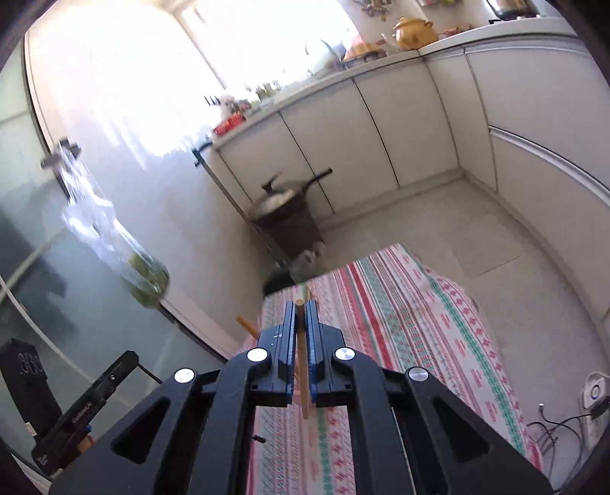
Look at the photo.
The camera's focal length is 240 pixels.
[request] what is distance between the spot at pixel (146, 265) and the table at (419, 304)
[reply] About 54.3 centimetres
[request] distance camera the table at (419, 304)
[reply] About 44.2 centimetres
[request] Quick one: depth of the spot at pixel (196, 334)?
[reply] About 55.1 centimetres
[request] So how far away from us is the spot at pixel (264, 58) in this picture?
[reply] About 129.4 centimetres
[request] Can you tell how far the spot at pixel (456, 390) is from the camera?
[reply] About 27.2 centimetres
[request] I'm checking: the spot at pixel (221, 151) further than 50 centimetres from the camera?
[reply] Yes
